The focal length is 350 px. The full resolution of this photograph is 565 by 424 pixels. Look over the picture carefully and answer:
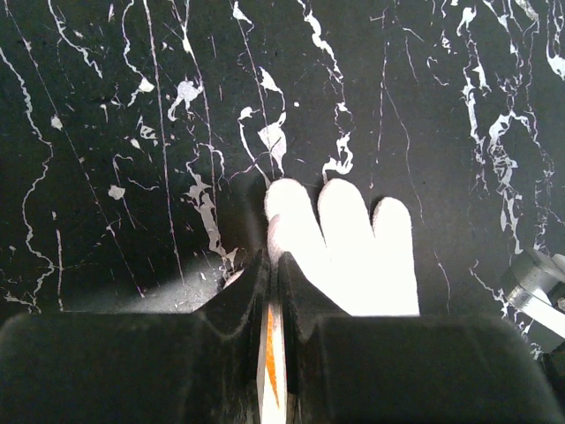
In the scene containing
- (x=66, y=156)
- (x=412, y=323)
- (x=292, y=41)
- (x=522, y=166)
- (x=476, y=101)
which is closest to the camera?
(x=412, y=323)

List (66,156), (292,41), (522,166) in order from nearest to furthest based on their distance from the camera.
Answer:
(66,156), (292,41), (522,166)

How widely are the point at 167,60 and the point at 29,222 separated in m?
0.091

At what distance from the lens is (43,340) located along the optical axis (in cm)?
3.3

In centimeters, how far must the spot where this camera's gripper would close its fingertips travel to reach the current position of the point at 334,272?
4.9

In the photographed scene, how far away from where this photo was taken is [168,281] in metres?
0.167

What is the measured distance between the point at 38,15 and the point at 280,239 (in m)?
0.136

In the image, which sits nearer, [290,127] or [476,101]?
[290,127]

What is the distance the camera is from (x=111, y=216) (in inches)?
6.07

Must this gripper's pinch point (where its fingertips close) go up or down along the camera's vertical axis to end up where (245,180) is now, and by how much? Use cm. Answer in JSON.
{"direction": "up", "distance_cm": 3.6}

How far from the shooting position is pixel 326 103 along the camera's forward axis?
189 millimetres

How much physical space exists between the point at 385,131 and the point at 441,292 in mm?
121

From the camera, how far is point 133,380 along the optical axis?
30mm

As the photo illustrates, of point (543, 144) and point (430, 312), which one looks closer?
point (430, 312)

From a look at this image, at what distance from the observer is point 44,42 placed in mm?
138

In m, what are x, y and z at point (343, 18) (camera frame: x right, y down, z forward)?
(0.037, -0.107, 0.187)

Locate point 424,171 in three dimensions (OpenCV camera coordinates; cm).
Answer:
(9.5, -2.8, 22.1)

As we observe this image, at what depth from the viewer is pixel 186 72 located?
16.0 cm

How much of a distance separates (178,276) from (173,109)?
0.079 meters

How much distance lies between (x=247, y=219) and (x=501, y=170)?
7.71 inches

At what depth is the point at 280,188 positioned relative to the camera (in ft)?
0.573

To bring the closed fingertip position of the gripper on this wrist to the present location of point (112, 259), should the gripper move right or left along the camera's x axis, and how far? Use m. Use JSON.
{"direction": "left", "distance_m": 0.073}

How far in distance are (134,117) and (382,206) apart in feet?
0.467

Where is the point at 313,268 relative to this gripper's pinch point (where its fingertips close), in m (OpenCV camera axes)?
(0.020, 0.008, 0.023)

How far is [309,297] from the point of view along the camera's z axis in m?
0.092

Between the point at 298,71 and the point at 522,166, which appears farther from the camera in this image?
the point at 522,166

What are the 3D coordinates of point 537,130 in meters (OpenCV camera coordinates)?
(0.199, -0.065, 0.260)
